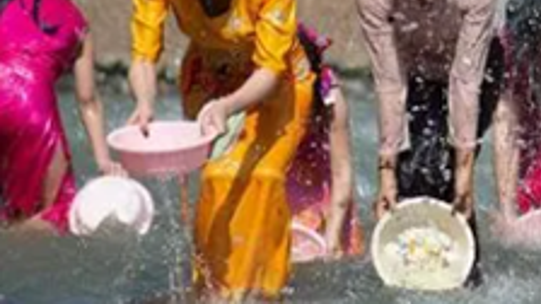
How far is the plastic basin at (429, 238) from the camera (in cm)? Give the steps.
Opposite edges: (371, 244), (476, 244)
True span ≈ 30.3 cm
Span in pixels = 476 − 371 = 105 px
Focal length ≈ 4620 px
Distance = focal length × true span ÷ span in pixels = 4620 × 30.3 ÷ 105 = 1333.2 cm
